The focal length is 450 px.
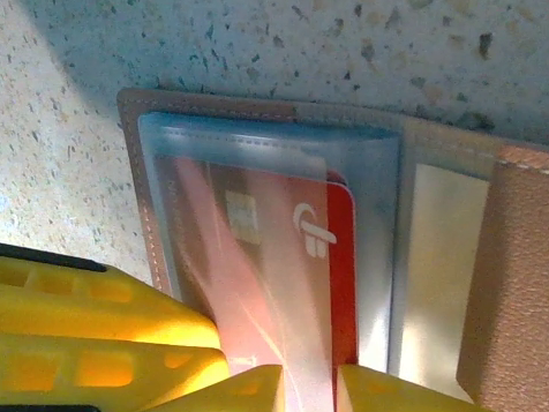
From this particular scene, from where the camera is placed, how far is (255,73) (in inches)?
3.89

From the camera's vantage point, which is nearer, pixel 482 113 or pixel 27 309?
pixel 482 113

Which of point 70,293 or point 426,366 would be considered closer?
point 426,366

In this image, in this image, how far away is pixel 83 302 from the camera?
0.11m

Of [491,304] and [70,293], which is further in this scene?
[70,293]

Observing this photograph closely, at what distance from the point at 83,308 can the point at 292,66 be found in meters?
0.07

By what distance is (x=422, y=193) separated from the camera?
78 mm

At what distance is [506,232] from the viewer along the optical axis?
2.70 inches

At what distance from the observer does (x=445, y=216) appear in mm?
75

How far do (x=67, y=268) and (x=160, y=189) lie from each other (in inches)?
1.31

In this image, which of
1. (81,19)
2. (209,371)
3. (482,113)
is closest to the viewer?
(482,113)

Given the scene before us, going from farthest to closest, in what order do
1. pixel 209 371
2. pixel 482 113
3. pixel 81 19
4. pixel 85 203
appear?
1. pixel 85 203
2. pixel 81 19
3. pixel 209 371
4. pixel 482 113

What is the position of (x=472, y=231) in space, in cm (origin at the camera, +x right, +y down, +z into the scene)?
(3.3, 0.4, 7.3)

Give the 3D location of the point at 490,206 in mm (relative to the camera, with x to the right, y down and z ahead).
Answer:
(34, 0, 69)

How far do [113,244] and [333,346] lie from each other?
0.11 meters

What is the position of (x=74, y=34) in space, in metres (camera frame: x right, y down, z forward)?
(-0.060, -0.051, 0.140)

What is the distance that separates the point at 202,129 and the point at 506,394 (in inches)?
3.04

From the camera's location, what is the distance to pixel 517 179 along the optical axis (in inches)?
2.58

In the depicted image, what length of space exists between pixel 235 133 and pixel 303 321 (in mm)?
40

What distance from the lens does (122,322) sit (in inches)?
4.22

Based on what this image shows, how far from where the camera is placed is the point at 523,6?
0.204 ft

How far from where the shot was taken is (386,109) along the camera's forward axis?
81 millimetres
